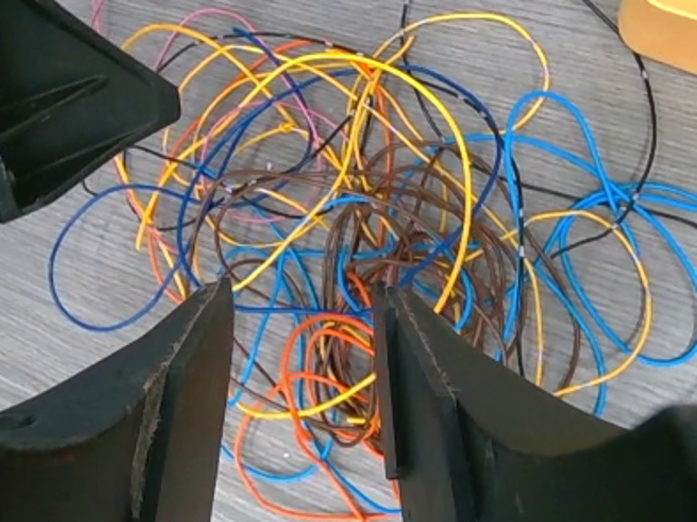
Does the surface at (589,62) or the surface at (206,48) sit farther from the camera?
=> The surface at (206,48).
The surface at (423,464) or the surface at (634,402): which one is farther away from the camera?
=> The surface at (634,402), by depth.
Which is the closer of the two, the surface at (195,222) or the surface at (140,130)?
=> Looks like the surface at (140,130).
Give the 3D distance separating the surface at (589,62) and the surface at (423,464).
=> 0.213 m
